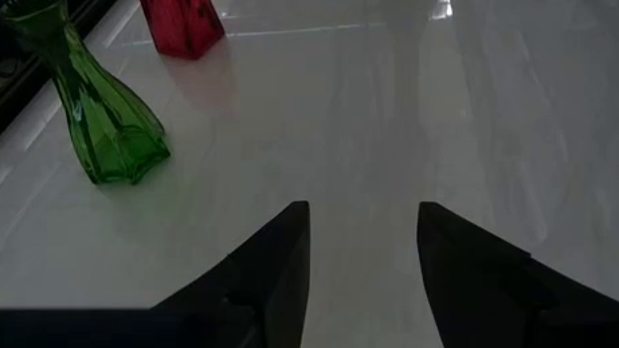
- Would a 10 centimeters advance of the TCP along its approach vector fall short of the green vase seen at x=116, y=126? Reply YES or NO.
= YES
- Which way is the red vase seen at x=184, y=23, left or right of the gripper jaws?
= left
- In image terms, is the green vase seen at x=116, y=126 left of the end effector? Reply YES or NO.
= YES
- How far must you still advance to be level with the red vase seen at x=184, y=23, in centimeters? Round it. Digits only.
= 31
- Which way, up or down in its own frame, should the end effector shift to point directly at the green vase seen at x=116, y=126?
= down
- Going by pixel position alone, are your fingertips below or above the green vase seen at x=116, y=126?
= below
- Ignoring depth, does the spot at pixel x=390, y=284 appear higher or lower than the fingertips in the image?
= lower
